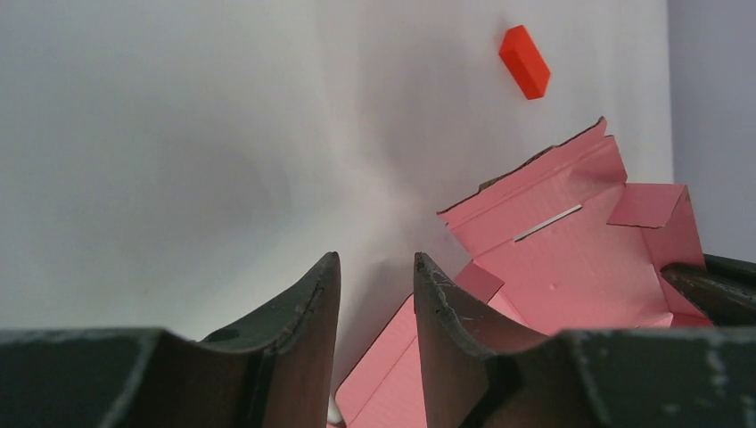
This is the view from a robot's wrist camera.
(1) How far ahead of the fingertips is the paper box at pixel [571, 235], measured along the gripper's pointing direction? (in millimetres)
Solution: roughly 31 millimetres
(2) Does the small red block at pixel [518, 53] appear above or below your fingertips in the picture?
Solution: above
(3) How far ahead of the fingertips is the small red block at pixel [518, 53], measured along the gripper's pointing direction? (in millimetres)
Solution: roughly 175 millimetres
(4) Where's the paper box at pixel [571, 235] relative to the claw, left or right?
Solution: right
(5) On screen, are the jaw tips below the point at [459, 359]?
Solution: no
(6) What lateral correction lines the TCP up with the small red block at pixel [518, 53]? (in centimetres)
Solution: right 9.9 centimetres
